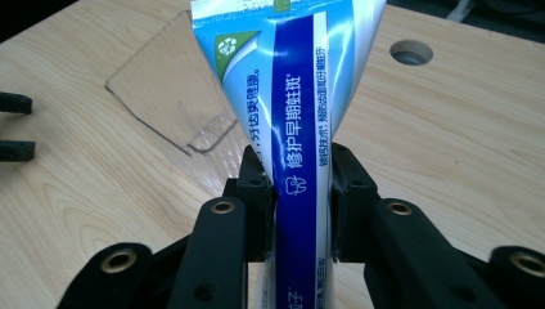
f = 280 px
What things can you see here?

I can see a blue and white tube with Chinese writing, black gripper fingers, a clear plastic item and a light wood-grain tabletop.

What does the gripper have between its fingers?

The gripper is holding a blue and white tube with Chinese writing on it.

What depth would a depth sensor at the camera report for the tube seen at (296, 97)? Report lengths in centimeters. Just the number.

7.8

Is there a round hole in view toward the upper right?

Yes, there is a round hole in the tabletop toward the upper right.

How far does the surface at (88, 170) lie from the point of view of this shot? Report lengths in centimeters. Just the number.

29.1

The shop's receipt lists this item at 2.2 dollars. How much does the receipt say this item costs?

The receipt says it costs 2.2 dollars.

What distance separates the surface at (447, 119) from the camera? Report lengths in centimeters. Just the number.

28.0

